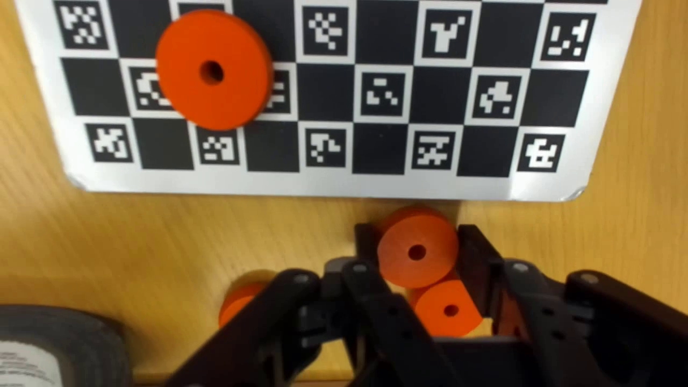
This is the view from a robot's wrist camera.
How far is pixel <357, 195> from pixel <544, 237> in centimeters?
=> 9.6 cm.
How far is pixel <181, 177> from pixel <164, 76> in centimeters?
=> 4.0 cm.
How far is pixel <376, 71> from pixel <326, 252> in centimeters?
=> 8.4 cm.
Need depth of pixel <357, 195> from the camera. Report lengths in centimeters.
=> 15.5 cm.
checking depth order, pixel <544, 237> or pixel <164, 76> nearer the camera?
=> Pixel <164, 76>.
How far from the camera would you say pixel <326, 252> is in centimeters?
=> 18.1 cm.
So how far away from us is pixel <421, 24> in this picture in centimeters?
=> 13.0 cm.
